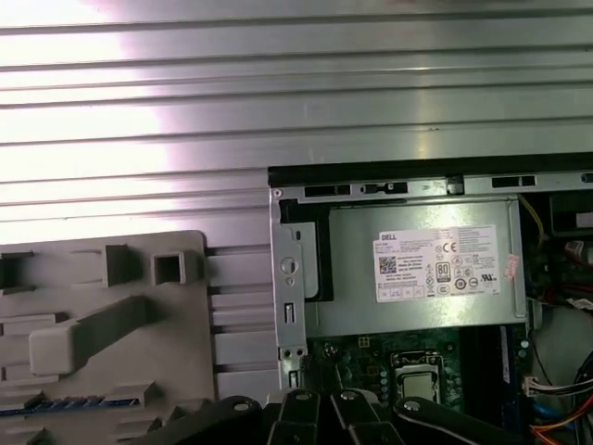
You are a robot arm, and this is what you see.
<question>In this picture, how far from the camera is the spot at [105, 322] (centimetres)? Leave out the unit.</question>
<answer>28.1</answer>
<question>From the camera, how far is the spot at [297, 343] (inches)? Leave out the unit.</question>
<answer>8.1</answer>
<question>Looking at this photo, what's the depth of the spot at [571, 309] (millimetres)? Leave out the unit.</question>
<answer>385</answer>
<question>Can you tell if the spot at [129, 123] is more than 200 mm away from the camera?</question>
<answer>Yes.</answer>
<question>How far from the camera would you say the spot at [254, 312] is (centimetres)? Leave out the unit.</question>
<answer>37.4</answer>
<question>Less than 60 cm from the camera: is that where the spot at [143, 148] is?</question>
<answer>Yes.</answer>
